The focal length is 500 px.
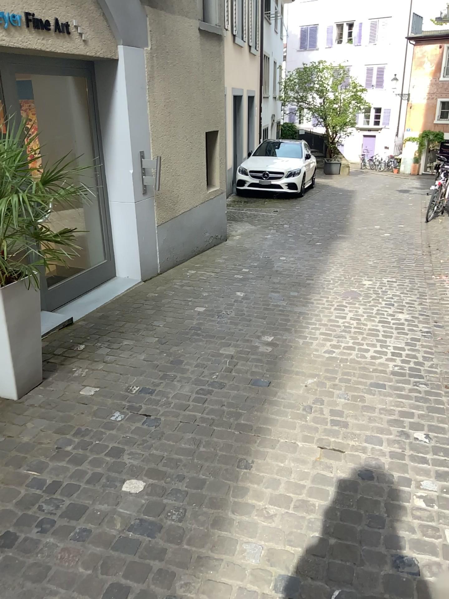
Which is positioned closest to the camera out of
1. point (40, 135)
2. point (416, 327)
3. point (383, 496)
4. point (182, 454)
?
point (383, 496)

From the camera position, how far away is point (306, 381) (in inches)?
125

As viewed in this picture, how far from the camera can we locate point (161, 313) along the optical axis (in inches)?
168

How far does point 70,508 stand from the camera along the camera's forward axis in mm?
2072

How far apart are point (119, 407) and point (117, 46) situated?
3.10m

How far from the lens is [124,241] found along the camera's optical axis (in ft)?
16.1

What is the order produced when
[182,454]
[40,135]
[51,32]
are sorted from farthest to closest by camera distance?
[40,135]
[51,32]
[182,454]

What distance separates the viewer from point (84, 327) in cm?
399

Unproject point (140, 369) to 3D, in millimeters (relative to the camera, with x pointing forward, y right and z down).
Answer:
(3283, -549, 506)

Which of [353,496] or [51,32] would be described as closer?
[353,496]

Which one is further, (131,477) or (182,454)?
(182,454)

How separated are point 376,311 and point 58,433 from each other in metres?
2.92

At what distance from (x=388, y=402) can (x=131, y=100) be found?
3461 millimetres

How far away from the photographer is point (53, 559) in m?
1.83

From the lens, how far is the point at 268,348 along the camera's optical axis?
3633 mm

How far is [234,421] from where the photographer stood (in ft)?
8.93

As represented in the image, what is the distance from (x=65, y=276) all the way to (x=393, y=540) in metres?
3.41

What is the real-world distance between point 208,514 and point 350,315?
8.60 ft

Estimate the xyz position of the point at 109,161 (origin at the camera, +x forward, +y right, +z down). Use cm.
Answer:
(462, -105, -122)

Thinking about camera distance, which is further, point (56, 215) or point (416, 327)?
point (416, 327)

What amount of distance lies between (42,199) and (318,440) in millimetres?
1895

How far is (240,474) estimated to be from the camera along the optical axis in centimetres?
230

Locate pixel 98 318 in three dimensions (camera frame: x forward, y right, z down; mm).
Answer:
(4172, -1051, 212)
